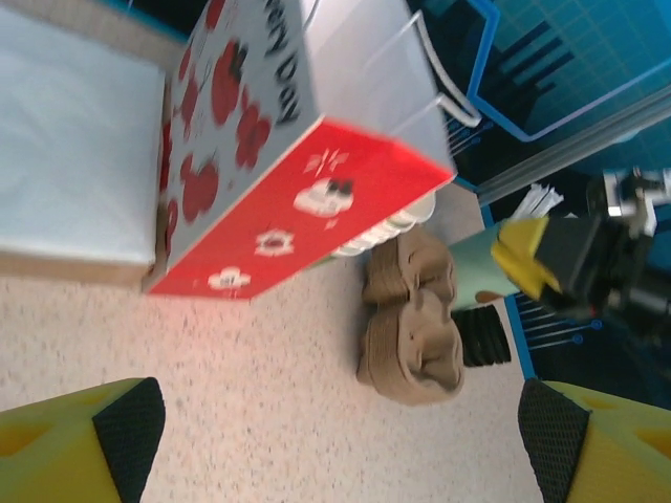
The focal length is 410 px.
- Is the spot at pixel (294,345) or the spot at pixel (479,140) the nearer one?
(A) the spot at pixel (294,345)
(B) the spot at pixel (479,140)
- A
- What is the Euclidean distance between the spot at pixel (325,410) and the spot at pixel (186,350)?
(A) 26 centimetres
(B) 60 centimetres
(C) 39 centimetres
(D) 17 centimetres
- D
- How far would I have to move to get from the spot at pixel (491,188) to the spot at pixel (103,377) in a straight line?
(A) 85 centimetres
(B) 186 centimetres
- A
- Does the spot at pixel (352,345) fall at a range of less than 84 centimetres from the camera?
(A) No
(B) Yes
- B
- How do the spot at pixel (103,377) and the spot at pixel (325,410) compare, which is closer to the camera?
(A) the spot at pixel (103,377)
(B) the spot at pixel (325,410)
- A
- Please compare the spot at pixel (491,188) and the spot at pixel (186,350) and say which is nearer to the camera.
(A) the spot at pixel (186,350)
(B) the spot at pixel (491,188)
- A
